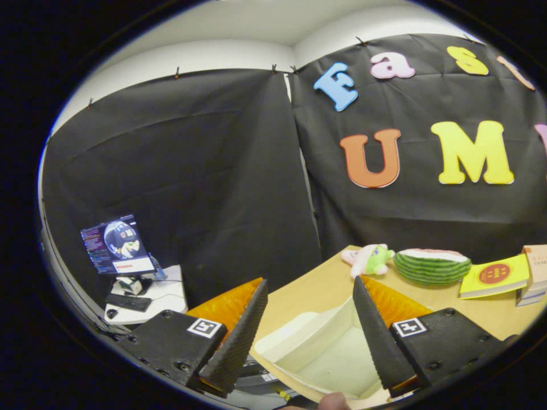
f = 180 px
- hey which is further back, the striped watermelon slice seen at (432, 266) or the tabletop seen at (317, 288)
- the tabletop
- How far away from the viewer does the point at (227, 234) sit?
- 104.2 centimeters
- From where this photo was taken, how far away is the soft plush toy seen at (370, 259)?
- 57.6 centimeters
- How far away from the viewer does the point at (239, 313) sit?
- 9.3 centimeters
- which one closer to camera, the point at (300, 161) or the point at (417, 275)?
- the point at (417, 275)
